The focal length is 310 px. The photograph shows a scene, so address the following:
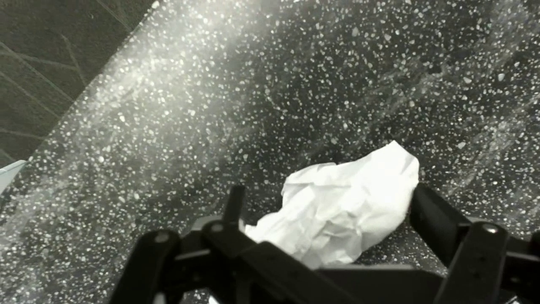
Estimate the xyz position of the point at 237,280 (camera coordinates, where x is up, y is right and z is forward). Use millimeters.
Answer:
(-39, -10, 96)

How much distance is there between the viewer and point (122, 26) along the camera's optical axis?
950 millimetres

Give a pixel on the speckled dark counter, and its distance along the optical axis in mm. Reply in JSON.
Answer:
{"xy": [295, 84], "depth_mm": 186}

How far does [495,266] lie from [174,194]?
172mm

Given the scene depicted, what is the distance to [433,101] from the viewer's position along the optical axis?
0.632ft

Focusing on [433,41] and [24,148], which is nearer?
[433,41]

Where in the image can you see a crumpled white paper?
(337, 202)

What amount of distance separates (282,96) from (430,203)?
0.099m

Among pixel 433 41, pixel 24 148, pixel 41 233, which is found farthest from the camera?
pixel 24 148

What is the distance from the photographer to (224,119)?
0.190 meters

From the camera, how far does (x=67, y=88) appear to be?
1.000 metres

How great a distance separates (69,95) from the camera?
1.008 meters

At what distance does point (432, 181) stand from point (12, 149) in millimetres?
1306

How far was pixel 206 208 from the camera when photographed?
208 mm

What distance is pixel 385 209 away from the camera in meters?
0.158

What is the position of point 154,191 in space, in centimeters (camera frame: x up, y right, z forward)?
(-2.5, -7.6, 20.2)

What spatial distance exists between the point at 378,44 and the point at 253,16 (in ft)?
0.243

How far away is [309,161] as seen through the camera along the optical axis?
0.201m

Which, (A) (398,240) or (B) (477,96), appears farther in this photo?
(A) (398,240)
